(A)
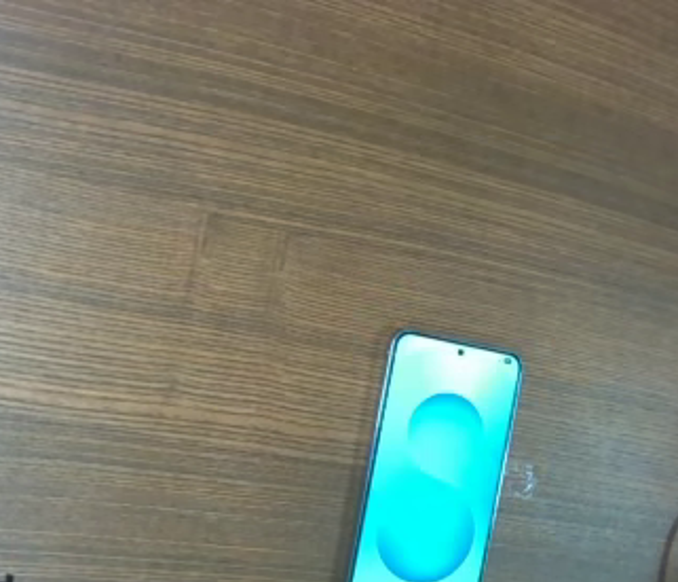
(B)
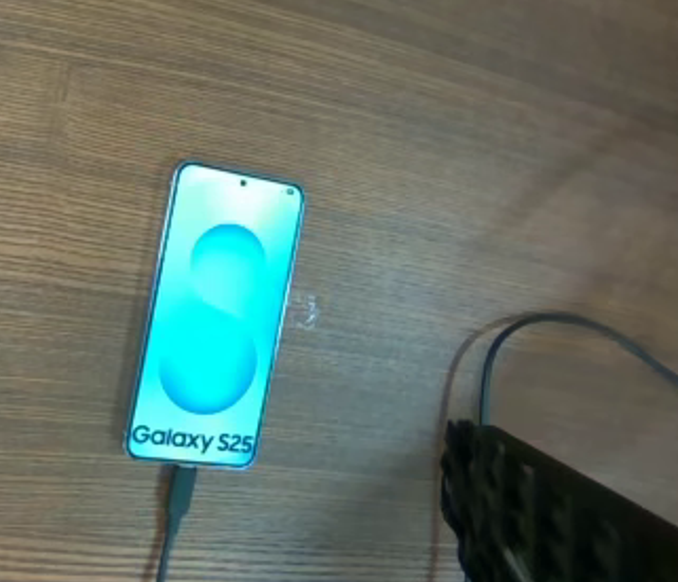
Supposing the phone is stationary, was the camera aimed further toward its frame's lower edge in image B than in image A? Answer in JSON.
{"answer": "yes"}

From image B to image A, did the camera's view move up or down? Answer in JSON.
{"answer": "up"}

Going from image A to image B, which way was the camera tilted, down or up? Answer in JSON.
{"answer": "down"}

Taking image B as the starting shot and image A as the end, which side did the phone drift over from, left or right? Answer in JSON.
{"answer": "left"}

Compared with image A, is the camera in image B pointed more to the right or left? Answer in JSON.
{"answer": "right"}

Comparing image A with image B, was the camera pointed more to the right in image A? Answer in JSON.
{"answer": "no"}

